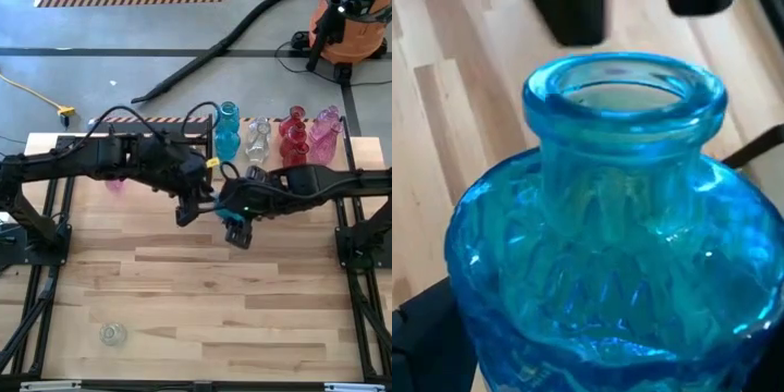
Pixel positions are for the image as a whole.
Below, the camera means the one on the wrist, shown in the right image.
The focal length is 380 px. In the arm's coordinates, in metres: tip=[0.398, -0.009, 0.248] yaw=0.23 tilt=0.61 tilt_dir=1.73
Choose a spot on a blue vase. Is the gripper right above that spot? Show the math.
Blue vase: pixel (620, 281)
Where the gripper would land: (599, 274)
Gap right in the picture ≈ -0.003 m
Gap up in the picture ≈ -0.005 m
Picture right, in the arm's axes = (cos(yaw), sin(yaw)) = (cos(0.23), sin(0.23)) = (0.974, 0.228)
Picture up, in the arm's axes = (-sin(yaw), cos(yaw)) = (-0.228, 0.974)
Move = gap right × picture right + gap up × picture up = -0.003 × (0.974, 0.228) + (-0.005) × (-0.228, 0.974) = (-0.002, -0.006) m
New position = tip + move = (0.398, -0.009) + (-0.002, -0.006) = (0.396, -0.015) m
Length of the move = √((-0.002)² + (-0.006)²) = 0.006 m
Lined up (within 0.02 m)? 0.006 < 0.02, so yes
